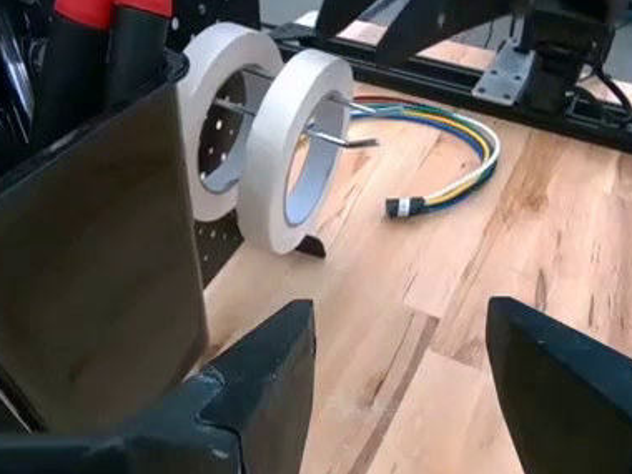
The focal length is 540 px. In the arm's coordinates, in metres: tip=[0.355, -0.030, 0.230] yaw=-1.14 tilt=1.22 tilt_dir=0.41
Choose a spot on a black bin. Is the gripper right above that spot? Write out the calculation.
Black bin: pixel (34, 246)
Spot straight below the gripper: below the image
Error right in the image ≈ -0.088 m
Error up in the image ≈ 0.027 m
Image right, in the arm's axes = (cos(yaw), sin(yaw)) = (cos(-1.14), sin(-1.14)) = (0.418, -0.909)
Image up, in the arm's axes = (-sin(yaw), cos(yaw)) = (0.909, 0.418)
Move = error right × image right + error up × image up = -0.088 × (0.418, -0.909) + 0.027 × (0.909, 0.418) = (-0.012, 0.091) m
Goal = tip + move = (0.355, -0.030) + (-0.012, 0.091) = (0.343, 0.061) m
Distance to move = √((-0.012)² + 0.091²) = 0.092 m
Lined up (within 0.02 m)? 0.092 ≥ 0.02, so no
